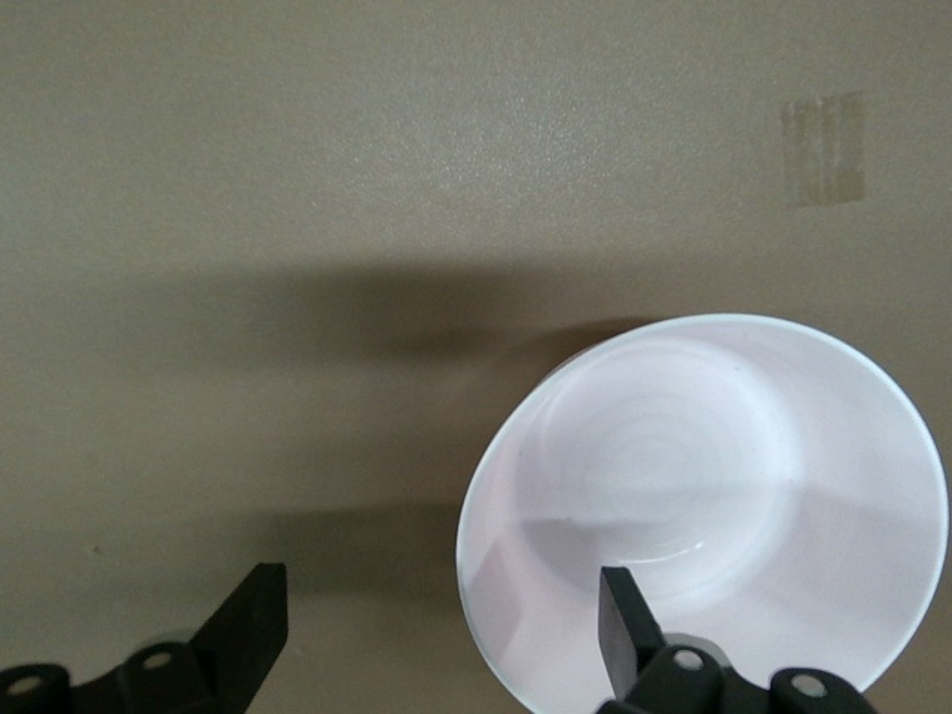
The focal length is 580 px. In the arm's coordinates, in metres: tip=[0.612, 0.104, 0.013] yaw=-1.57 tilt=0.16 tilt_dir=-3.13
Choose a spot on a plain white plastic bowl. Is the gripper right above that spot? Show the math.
Plain white plastic bowl: at (735, 457)
Going straight down, the gripper lands at: (448, 540)
Offset right in the image ≈ 0.091 m
Offset up in the image ≈ 0.026 m
Image right, in the arm's axes = (cos(yaw), sin(yaw)) = (cos(-1.57), sin(-1.57)) = (0.001, -1.000)
Image up, in the arm's axes = (-sin(yaw), cos(yaw)) = (1.000, 0.001)
Move = offset right * image right + offset up * image up = 0.091 * (0.001, -1.000) + 0.026 * (1.000, 0.001) = (0.026, -0.091) m
Goal = tip + move = (0.612, 0.104) + (0.026, -0.091) = (0.638, 0.013) m
Distance to move = sqrt(0.026^2 + (-0.091)^2) = 0.095 m
Lined up (within 0.02 m)? 0.095 >= 0.02, so no
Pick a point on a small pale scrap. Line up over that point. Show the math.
Small pale scrap: at (821, 125)
Going straight down, the gripper lands at: (448, 540)
Offset right in the image ≈ 0.108 m
Offset up in the image ≈ 0.123 m
Image right, in the arm's axes = (cos(yaw), sin(yaw)) = (cos(-1.57), sin(-1.57)) = (0.001, -1.000)
Image up, in the arm's axes = (-sin(yaw), cos(yaw)) = (1.000, 0.001)
Move = offset right * image right + offset up * image up = 0.108 * (0.001, -1.000) + 0.123 * (1.000, 0.001) = (0.123, -0.108) m
Goal = tip + move = (0.612, 0.104) + (0.123, -0.108) = (0.735, -0.004) m
Distance to move = sqrt(0.123^2 + (-0.108)^2) = 0.164 m
Already lined up (within 0.02 m)? 0.164 >= 0.02, so no
